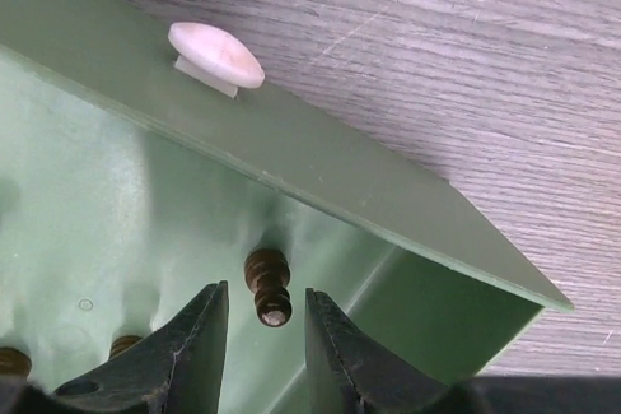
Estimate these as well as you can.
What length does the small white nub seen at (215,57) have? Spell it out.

two centimetres

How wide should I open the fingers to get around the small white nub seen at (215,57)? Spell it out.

one centimetre

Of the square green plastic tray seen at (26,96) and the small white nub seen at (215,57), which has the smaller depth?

the small white nub

